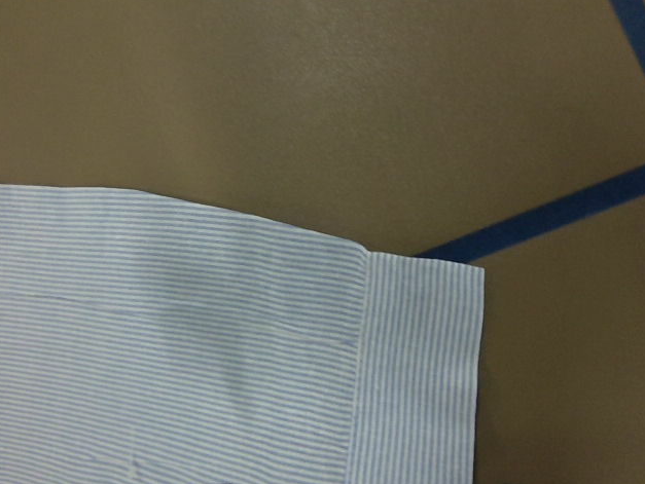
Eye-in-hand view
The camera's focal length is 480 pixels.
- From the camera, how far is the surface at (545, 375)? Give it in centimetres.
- approximately 17.2cm
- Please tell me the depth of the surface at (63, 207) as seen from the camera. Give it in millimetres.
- approximately 217mm
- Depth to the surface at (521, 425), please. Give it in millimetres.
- approximately 174mm
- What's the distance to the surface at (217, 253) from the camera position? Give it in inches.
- approximately 7.9in
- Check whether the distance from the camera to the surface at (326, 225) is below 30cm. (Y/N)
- Y
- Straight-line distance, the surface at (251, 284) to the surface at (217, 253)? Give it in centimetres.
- approximately 2.0cm
